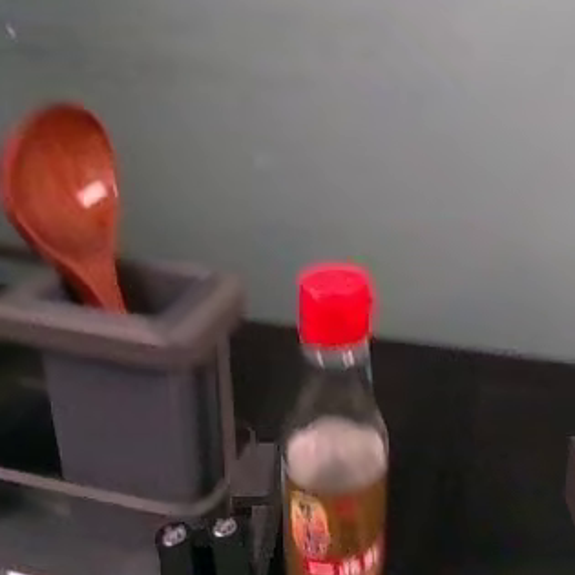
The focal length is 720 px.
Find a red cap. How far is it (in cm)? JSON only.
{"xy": [333, 289], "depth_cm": 28.5}
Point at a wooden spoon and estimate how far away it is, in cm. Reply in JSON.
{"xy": [57, 161], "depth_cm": 30.4}
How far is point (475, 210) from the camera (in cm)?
84.0
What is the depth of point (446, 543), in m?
0.38
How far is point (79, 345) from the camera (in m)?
0.27
